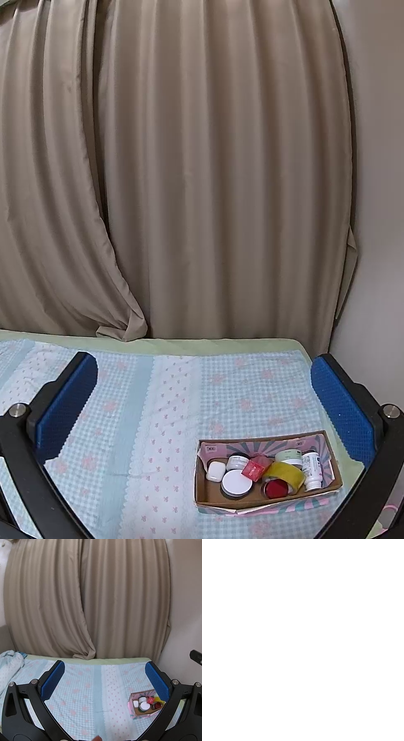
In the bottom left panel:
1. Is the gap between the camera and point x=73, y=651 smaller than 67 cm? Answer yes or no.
no
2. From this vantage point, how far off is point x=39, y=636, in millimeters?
974 mm
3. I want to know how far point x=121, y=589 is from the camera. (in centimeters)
80.7 cm
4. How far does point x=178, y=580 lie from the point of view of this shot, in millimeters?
573 mm
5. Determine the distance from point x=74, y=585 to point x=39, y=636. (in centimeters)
70.5 cm
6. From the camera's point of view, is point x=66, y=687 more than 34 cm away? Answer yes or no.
yes
